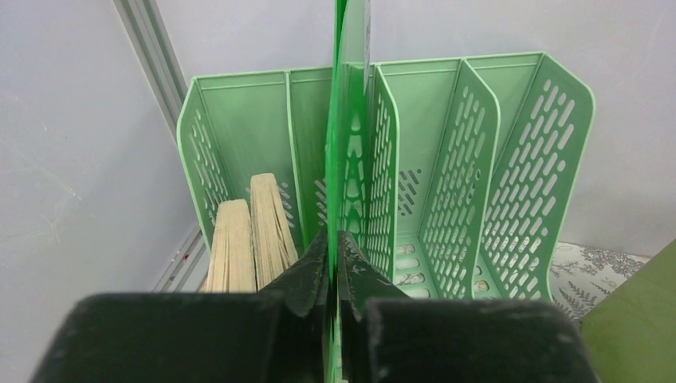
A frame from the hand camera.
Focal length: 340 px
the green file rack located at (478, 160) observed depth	0.301 m
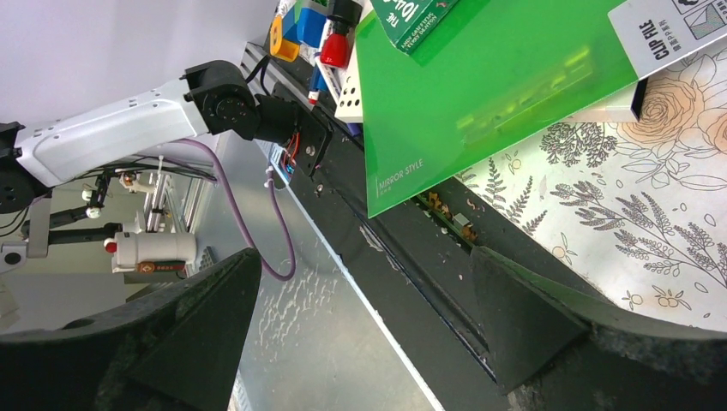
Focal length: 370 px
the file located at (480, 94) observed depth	0.286 m
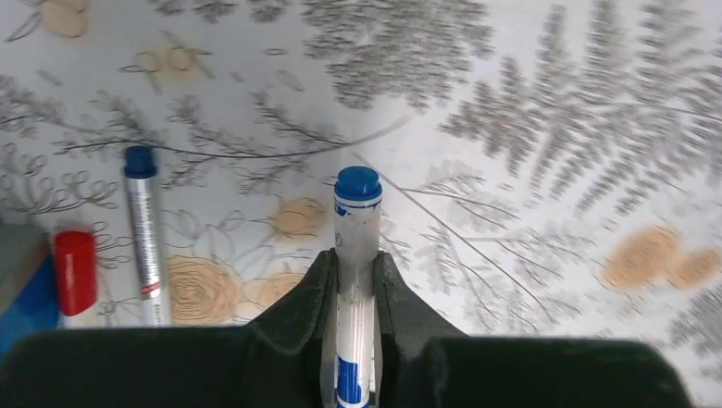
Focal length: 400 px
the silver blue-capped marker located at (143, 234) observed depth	0.141 m
